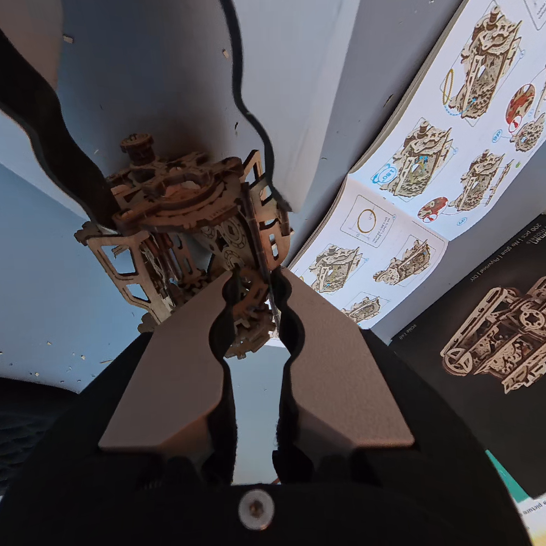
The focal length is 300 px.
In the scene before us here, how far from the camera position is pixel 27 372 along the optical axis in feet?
0.626

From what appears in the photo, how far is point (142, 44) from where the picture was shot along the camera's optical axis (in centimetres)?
12.8

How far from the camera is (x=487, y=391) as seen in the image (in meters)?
0.274

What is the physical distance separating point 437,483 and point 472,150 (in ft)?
0.739

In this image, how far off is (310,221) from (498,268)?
22.6 centimetres

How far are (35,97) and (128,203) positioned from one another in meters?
0.045

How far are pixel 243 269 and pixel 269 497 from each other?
0.100m

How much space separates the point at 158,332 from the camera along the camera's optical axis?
0.092 metres

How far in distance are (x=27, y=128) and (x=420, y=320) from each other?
1.182ft

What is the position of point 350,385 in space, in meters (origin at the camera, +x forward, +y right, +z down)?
(0.076, 0.019, 0.029)

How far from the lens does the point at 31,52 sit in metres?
0.079

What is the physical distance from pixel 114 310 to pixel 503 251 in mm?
361

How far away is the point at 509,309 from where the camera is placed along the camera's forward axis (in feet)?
0.958

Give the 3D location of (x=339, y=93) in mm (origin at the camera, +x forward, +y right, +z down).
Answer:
(170, 34, -93)

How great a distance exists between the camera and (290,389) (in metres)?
0.074

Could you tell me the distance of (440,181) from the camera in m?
0.223

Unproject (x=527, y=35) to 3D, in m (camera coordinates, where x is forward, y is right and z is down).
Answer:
(0.189, 0.142, -0.131)

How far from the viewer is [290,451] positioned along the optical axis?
1.115 feet
